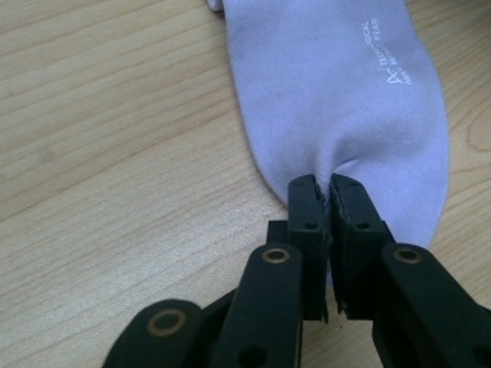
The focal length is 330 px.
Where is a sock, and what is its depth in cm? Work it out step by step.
Location: (336, 83)
Edges: (244, 123), (445, 123)
Span in pixels = 445 - 244 = 201 px
True span ~ 6.9 cm
Distance from the camera = focal length * true span / span in pixels = 330 * 6.9 / 201 = 11.3 cm
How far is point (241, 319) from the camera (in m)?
0.053
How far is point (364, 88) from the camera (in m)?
0.104
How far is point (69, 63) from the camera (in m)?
0.127
